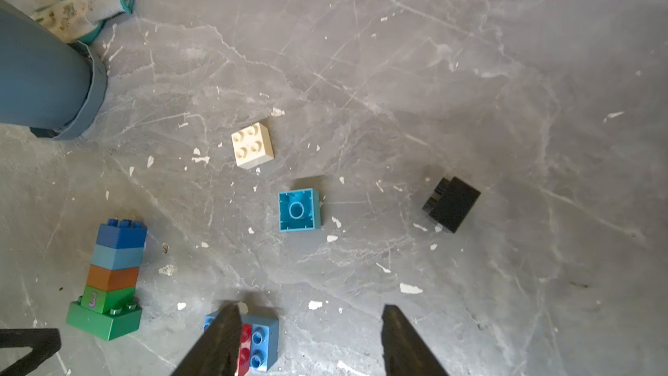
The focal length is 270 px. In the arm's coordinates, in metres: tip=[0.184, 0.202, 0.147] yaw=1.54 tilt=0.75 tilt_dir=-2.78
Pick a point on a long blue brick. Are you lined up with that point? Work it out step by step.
Long blue brick: pixel (110, 258)
Going straight down, the gripper lands at: (364, 268)
Gap right in the picture ≈ -0.245 m
Gap up in the picture ≈ 0.001 m
Picture right, in the arm's axes = (cos(yaw), sin(yaw)) = (cos(1.54), sin(1.54)) = (0.031, 1.000)
Picture up, in the arm's axes = (-sin(yaw), cos(yaw)) = (-1.000, 0.031)
Move = gap right * picture right + gap up * picture up = -0.245 * (0.031, 1.000) + 0.001 * (-1.000, 0.031) = (-0.009, -0.245) m
New position = tip + move = (0.184, 0.202) + (-0.009, -0.245) = (0.175, -0.043) m
Distance to move = sqrt((-0.009)^2 + (-0.245)^2) = 0.245 m
Lined up (within 0.02 m)? 0.245 >= 0.02, so no
